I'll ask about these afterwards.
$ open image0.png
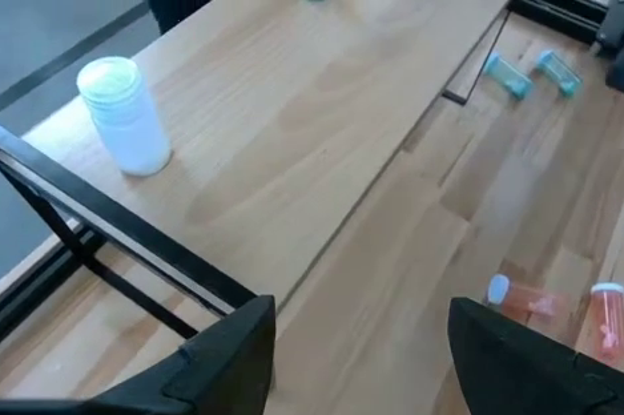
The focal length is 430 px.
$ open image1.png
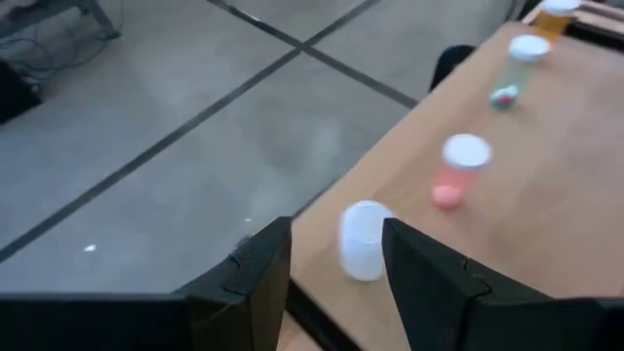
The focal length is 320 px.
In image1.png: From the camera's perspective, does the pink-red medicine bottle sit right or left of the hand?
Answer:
Right
